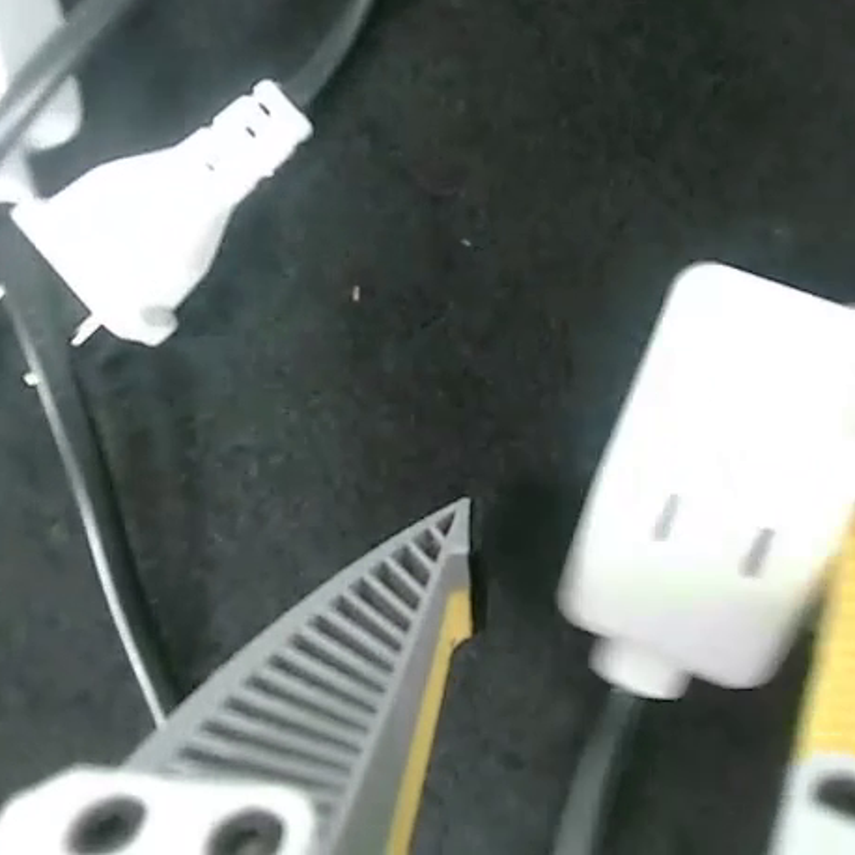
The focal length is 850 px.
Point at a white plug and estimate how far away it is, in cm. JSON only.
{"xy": [756, 424], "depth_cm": 11.0}
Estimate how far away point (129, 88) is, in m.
0.130
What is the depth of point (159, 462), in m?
0.135
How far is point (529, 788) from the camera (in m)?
0.135
